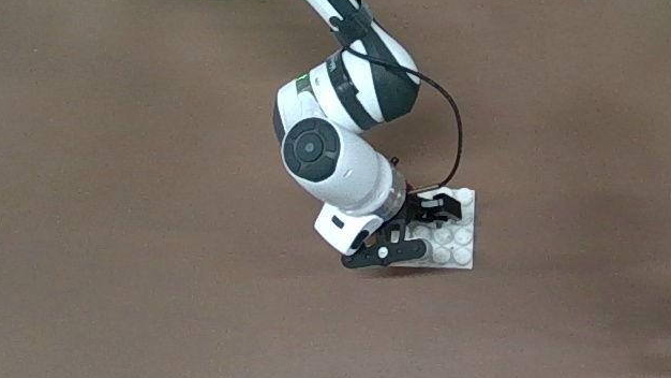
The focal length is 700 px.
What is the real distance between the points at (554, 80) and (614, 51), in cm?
12.0
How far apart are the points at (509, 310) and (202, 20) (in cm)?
73.4
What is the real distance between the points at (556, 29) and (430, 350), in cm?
59.8
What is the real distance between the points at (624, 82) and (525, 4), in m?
0.223
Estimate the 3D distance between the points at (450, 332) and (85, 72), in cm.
77.3
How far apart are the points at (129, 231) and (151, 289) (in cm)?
10.9
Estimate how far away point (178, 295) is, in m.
1.072
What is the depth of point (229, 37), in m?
1.221
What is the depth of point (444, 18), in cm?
122.8
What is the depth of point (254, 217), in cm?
111.3
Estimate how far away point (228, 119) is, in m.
1.169
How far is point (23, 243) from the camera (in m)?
1.101
